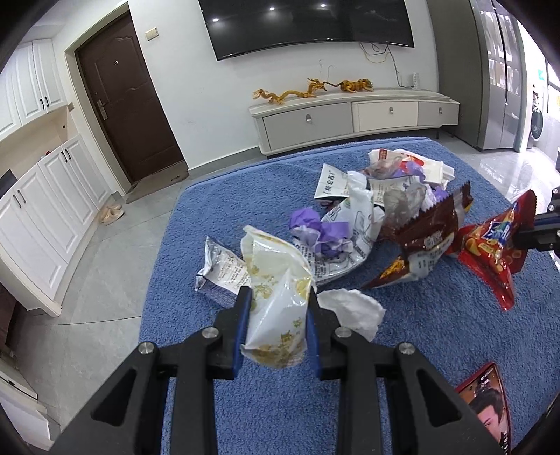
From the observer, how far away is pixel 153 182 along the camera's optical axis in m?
1.84

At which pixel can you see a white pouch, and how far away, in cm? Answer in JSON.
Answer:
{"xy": [276, 307], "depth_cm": 9.1}

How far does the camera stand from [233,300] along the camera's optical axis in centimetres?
19.0

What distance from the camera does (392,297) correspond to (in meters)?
0.17

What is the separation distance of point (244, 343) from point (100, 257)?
1.70 metres

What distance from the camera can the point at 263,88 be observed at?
3.951 ft

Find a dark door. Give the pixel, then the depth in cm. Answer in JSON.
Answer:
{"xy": [126, 95], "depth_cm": 137.8}

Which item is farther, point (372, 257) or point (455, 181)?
point (455, 181)

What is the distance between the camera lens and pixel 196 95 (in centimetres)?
116.3

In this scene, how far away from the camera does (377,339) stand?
0.501 ft

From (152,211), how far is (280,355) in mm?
1637

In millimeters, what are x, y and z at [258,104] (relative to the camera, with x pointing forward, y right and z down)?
(1279, -126, -908)

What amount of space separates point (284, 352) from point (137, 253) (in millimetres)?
1326

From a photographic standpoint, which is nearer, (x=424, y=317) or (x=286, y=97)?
(x=424, y=317)

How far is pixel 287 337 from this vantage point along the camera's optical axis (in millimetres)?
87

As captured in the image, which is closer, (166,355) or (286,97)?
(166,355)

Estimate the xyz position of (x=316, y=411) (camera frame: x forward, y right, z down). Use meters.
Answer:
(0.122, 0.031, 0.134)

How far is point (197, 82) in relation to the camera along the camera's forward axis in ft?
3.60

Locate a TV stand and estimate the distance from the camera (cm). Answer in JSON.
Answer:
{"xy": [354, 111], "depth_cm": 116.0}

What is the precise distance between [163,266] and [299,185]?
23.6 centimetres
